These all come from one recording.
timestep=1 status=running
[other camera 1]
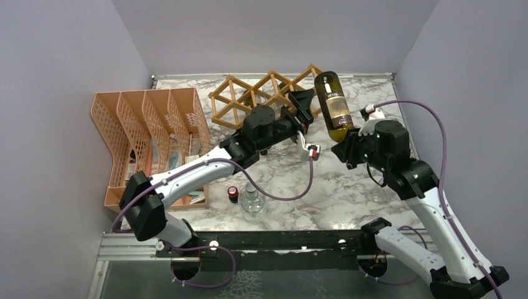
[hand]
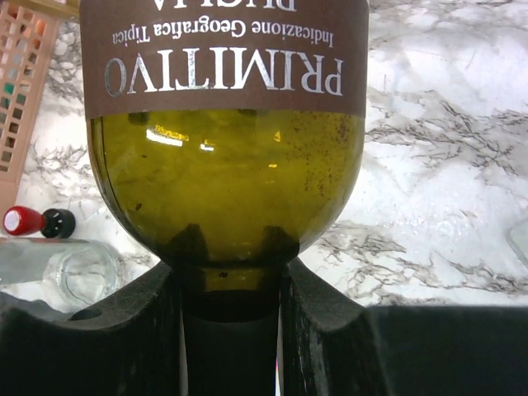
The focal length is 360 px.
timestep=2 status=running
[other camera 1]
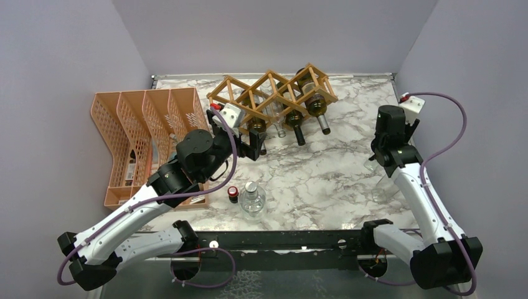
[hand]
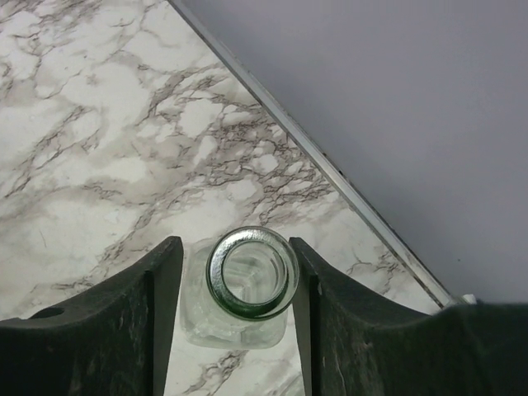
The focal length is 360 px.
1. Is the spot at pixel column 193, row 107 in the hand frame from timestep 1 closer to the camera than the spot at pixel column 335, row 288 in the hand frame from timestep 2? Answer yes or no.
yes
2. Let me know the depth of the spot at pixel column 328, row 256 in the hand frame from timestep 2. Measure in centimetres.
38.6
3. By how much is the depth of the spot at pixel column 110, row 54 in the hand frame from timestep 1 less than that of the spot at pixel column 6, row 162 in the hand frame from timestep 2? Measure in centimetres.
29.1
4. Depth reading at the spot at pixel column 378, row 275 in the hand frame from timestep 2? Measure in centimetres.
38.8
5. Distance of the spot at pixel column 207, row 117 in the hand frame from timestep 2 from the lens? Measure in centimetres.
41.8
